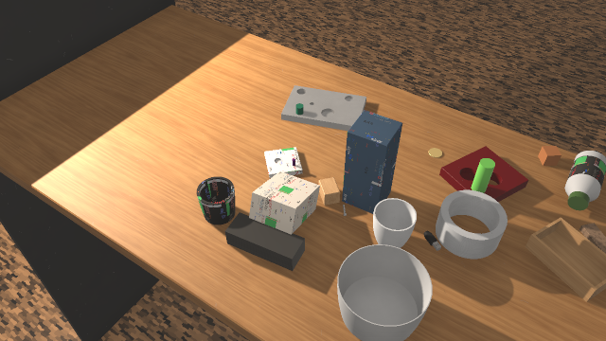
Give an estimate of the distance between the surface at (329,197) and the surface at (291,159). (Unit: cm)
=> roughly 12cm
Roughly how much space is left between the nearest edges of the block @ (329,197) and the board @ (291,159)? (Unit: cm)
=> roughly 5cm
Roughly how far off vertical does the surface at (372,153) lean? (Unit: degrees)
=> roughly 0 deg
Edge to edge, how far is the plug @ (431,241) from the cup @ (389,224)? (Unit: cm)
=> roughly 3cm
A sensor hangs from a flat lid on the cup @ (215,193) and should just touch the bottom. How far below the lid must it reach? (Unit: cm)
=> roughly 5cm
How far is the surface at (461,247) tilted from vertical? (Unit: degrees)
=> roughly 0 deg
